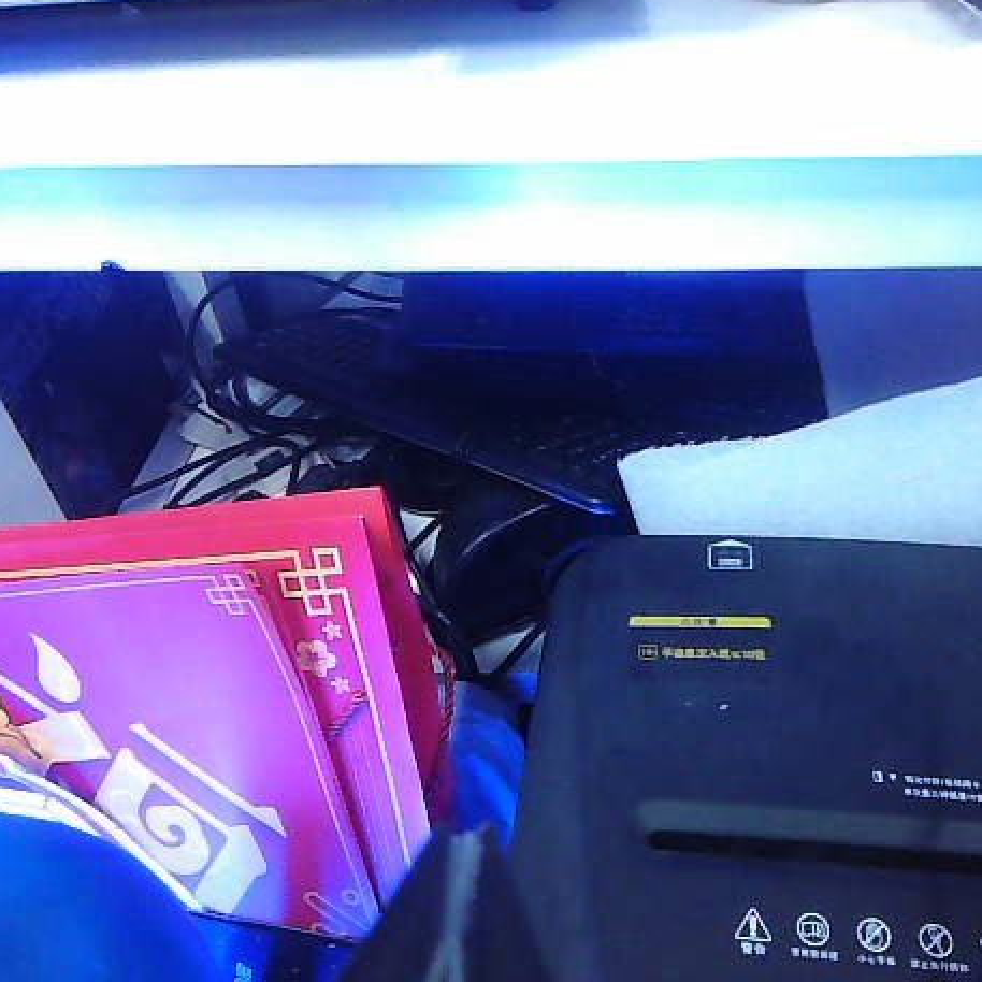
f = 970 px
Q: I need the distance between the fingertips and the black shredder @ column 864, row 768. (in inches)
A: 14 inches away.
